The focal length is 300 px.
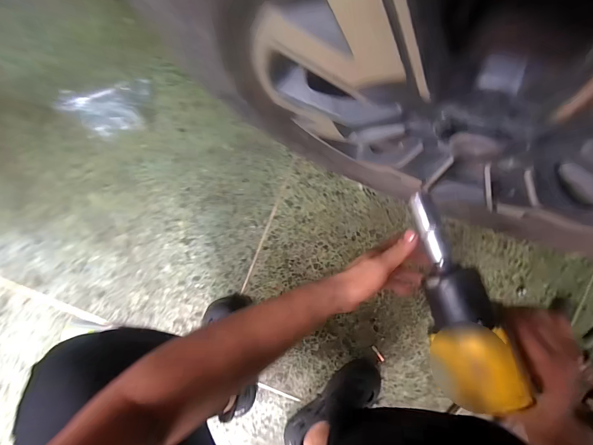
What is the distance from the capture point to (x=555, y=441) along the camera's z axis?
0.318 meters

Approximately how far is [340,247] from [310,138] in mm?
370

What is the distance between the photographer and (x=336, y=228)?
793 mm

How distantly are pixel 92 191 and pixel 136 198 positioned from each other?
128mm

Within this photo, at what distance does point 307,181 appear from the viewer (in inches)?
31.21

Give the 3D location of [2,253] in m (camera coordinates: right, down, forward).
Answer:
(-0.805, 0.086, 0.815)

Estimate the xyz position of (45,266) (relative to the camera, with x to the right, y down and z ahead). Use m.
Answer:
(-0.665, 0.116, 0.788)

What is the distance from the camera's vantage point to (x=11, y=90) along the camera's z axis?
89.1 centimetres

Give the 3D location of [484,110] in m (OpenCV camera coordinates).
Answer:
(0.167, -0.099, 0.264)

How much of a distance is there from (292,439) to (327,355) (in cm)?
20.8

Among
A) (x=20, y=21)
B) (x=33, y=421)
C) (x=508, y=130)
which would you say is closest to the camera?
(x=508, y=130)

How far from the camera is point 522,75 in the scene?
0.225 m

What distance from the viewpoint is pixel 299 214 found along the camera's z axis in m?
0.794

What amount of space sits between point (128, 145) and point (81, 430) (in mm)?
719

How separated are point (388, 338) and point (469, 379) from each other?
1.775ft

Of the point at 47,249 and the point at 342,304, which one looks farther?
the point at 47,249

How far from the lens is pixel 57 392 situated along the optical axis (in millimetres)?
363

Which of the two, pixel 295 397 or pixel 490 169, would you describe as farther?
pixel 295 397

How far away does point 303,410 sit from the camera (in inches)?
30.10

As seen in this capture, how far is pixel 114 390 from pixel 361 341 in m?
0.651

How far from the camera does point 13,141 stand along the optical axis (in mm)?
877

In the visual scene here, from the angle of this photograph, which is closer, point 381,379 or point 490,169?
point 490,169

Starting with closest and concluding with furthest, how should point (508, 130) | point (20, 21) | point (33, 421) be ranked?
point (508, 130)
point (33, 421)
point (20, 21)
